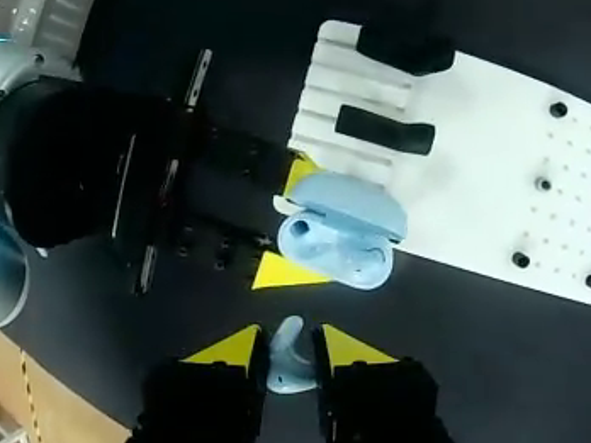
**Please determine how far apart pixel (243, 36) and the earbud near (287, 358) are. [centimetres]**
Estimated: 26.2 cm.

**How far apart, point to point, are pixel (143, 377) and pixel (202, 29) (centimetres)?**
It comes to 36.1 cm.

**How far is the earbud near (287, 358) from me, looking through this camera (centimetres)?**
Approximately 10.4 cm.

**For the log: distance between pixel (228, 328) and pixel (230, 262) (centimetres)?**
~16.5 cm

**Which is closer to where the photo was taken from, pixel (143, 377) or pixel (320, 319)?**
The closer one is pixel (320, 319).

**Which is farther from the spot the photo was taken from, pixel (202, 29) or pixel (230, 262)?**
That would be pixel (202, 29).

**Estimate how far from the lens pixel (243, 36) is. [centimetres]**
Roughly 27.2 cm.

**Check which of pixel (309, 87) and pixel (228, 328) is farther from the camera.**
Pixel (228, 328) is further away.

